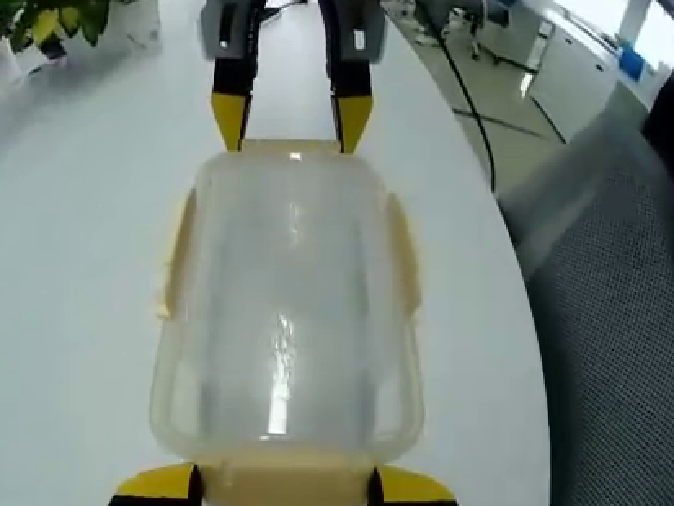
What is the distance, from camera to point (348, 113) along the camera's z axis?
0.627ft

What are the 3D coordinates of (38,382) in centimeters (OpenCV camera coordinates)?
(-22.5, 9.0, 17.5)

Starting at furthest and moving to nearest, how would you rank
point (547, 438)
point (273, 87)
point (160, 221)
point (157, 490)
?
point (273, 87) > point (160, 221) > point (547, 438) > point (157, 490)

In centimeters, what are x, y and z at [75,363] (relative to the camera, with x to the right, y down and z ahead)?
(-19.0, 7.5, 19.0)

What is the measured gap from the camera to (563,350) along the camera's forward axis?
0.845 feet

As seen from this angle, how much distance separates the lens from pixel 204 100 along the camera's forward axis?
14.96 inches

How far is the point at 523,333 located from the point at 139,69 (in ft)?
2.045

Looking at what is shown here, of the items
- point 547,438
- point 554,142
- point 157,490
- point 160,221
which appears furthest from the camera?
point 554,142

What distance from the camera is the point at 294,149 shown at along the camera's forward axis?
0.636 ft

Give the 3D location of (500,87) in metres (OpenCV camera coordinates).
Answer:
(1.365, -1.392, 2.383)

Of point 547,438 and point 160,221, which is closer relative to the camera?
point 547,438

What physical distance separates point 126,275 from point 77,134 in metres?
0.264

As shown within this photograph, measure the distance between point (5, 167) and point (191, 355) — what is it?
0.443 metres

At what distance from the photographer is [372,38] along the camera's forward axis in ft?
0.544

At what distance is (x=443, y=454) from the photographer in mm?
195

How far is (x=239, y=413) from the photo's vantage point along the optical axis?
0.155 m

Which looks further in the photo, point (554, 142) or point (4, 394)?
point (554, 142)

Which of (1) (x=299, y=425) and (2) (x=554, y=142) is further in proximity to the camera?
(2) (x=554, y=142)

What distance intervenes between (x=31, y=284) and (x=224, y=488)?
0.893ft

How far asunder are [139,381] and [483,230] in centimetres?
31.7

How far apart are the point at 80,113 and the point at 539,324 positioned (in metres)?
0.623

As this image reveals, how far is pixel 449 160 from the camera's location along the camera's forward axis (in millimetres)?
363

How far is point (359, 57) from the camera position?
172 millimetres
